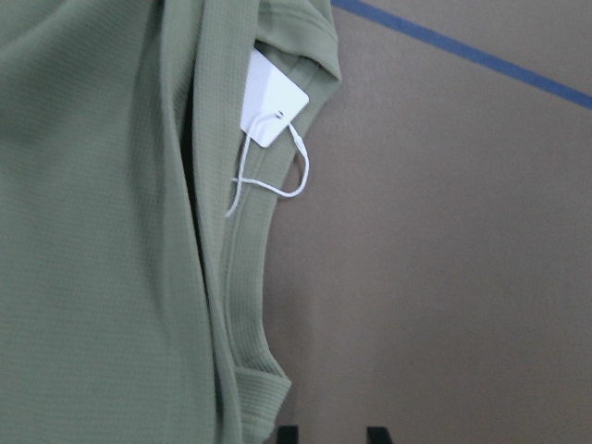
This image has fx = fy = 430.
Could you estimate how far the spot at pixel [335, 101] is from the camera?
About 236mm.
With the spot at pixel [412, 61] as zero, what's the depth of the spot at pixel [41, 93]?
About -74mm.
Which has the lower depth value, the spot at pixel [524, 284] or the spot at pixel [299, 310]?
The spot at pixel [299, 310].
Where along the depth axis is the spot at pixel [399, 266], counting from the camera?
About 226mm.
